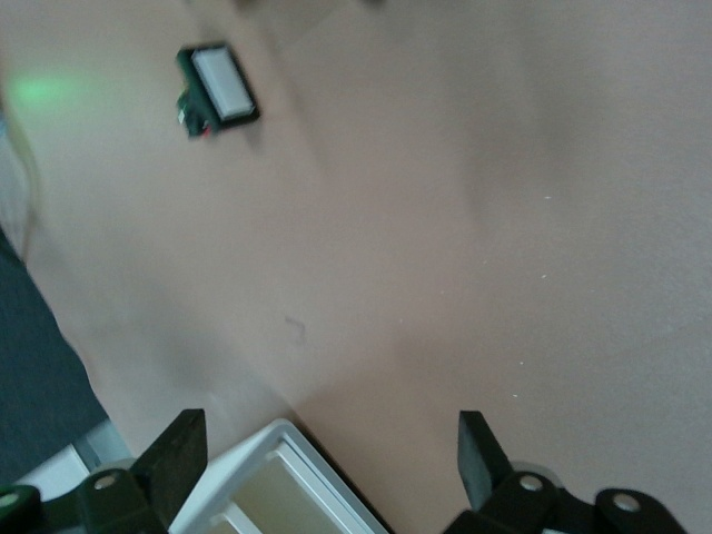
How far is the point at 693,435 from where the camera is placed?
21.9 cm

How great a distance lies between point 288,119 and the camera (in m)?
0.270

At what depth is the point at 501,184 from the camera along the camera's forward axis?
21.8 cm

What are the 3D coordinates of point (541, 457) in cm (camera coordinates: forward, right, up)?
(27.6, 11.7, -12.0)

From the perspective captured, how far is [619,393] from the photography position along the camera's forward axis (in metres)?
0.231

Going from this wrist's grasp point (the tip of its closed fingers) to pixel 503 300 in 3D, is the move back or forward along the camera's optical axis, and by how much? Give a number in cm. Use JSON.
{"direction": "forward", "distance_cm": 8.0}

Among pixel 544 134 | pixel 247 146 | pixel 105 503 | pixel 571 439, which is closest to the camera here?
pixel 105 503

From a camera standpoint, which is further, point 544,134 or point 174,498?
point 544,134

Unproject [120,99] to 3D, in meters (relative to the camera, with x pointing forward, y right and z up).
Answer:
(0.349, -0.195, 0.141)

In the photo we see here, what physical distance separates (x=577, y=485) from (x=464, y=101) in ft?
0.796

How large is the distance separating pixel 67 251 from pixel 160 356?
6.94 inches

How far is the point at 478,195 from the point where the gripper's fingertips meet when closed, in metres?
0.140

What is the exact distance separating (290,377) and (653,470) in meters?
0.270

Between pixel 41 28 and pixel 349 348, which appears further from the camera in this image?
pixel 41 28

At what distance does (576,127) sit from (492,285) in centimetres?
9.2

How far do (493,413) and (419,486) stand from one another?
0.118 m

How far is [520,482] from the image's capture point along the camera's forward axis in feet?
0.344

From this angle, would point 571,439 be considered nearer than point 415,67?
No

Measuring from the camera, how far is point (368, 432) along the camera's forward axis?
360mm

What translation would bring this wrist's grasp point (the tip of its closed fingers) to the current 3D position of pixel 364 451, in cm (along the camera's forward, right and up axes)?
(21.0, 1.4, -9.4)

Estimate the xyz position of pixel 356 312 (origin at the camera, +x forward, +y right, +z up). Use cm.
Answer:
(30.9, -0.2, -2.9)

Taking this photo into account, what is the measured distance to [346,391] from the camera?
35.3 centimetres

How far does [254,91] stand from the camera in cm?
27.5

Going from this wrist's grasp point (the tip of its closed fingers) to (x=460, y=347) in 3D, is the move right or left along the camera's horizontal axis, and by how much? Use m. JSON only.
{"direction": "right", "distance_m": 0.074}

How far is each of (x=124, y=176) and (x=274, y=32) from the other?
224 millimetres

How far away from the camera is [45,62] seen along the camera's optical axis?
0.384m

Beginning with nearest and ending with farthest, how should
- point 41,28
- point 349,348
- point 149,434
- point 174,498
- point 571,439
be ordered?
point 174,498 < point 571,439 < point 349,348 < point 41,28 < point 149,434
